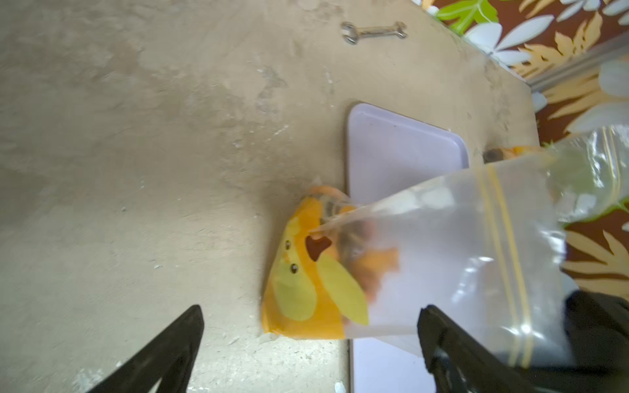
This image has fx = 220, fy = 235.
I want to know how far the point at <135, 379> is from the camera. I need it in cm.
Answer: Looks like 6.0 centimetres.
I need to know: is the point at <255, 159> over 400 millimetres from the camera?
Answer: Nope
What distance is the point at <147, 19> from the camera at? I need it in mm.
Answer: That's 212 millimetres.
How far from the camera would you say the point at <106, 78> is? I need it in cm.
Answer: 19.1 centimetres, roughly.
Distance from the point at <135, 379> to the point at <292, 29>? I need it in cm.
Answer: Somewhere around 33.6 centimetres.
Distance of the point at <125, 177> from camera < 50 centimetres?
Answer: Yep
